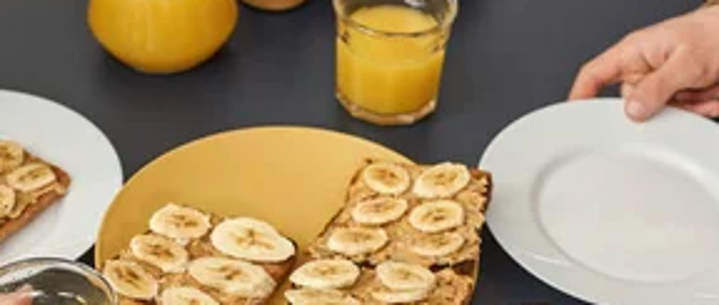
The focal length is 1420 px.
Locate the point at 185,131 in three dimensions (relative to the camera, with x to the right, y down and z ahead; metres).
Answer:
(-0.18, -0.02, 1.45)

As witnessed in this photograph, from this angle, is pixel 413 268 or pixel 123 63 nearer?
pixel 413 268

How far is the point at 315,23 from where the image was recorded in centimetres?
161

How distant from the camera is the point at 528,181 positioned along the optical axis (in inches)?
54.8

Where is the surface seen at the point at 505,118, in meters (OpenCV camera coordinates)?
(0.15, -0.04, 1.50)

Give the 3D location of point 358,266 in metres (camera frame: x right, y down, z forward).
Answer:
(0.00, 0.10, 1.26)

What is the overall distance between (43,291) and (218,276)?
16cm

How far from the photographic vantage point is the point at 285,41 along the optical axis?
1.58 metres

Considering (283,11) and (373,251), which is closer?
(373,251)

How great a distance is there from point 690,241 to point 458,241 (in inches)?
9.5

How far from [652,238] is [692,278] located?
7 centimetres

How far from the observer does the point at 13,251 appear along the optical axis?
1.28 metres

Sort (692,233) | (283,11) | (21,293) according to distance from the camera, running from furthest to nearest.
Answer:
(283,11), (692,233), (21,293)

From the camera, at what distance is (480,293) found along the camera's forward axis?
1288 mm

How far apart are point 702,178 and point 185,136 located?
521mm

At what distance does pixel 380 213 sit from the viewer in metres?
1.30

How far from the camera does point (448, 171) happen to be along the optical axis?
1341 mm

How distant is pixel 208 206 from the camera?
135cm

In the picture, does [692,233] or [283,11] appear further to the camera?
[283,11]

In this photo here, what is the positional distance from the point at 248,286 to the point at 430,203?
19 centimetres

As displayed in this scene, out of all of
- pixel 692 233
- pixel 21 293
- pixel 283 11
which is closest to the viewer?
pixel 21 293

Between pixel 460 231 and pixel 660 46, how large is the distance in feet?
1.28

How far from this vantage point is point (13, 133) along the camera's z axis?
1.40 meters
